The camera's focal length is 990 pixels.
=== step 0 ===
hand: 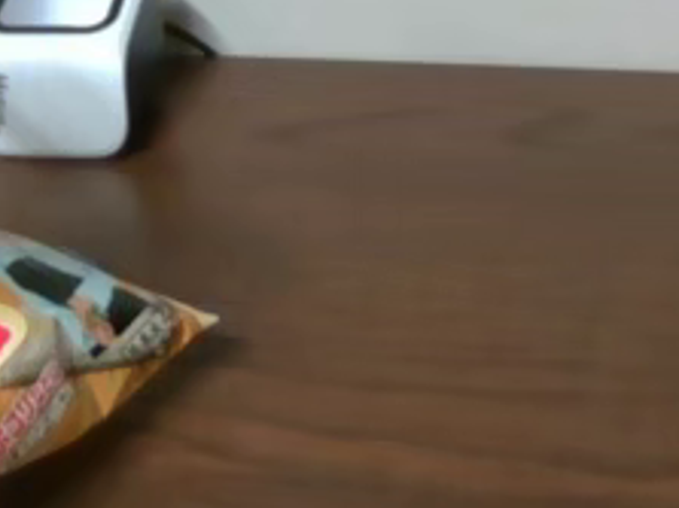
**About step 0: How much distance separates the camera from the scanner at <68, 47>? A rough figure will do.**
0.48 m

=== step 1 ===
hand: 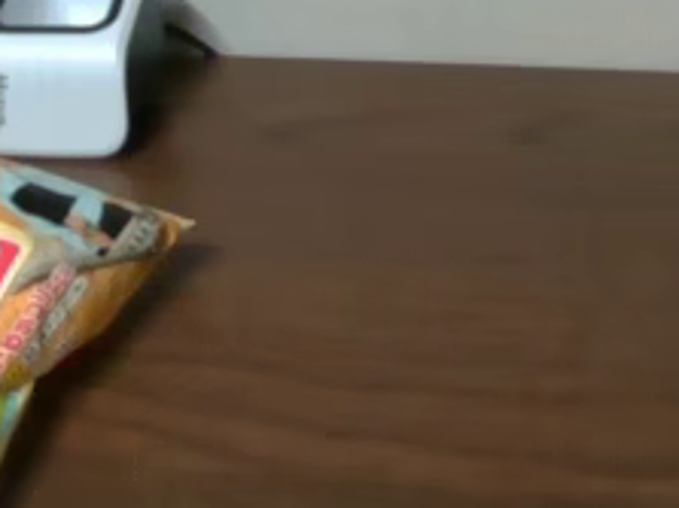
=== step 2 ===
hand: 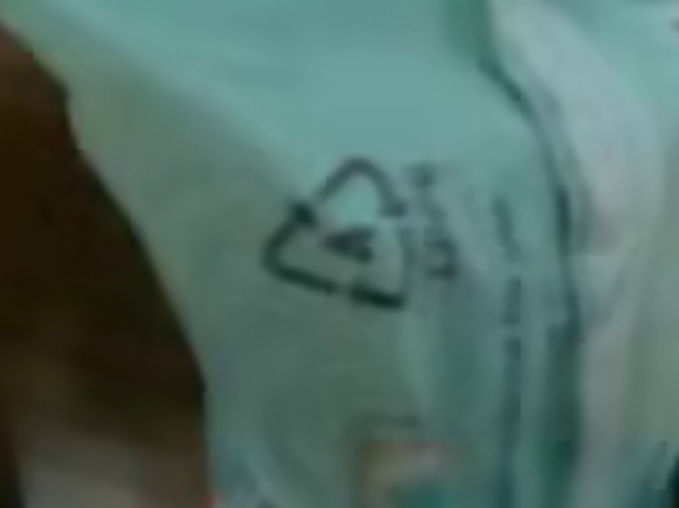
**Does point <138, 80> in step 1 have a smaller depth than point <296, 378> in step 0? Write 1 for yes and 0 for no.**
0

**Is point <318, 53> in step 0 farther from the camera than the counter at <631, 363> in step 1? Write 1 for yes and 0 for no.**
1

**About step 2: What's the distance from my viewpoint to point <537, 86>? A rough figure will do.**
0.07 m

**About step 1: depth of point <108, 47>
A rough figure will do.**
0.48 m

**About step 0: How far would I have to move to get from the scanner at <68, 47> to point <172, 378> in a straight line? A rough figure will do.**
0.20 m

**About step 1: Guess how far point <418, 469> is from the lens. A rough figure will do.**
0.33 m

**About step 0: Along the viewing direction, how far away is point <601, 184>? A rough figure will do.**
0.47 m

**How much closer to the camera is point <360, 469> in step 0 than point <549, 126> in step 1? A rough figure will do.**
0.20 m

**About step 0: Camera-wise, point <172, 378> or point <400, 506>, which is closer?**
point <400, 506>

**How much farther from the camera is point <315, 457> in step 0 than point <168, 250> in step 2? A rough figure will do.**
0.26 m

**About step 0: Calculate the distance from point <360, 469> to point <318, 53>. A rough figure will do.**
0.34 m

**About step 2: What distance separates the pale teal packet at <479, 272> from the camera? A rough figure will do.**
0.07 m

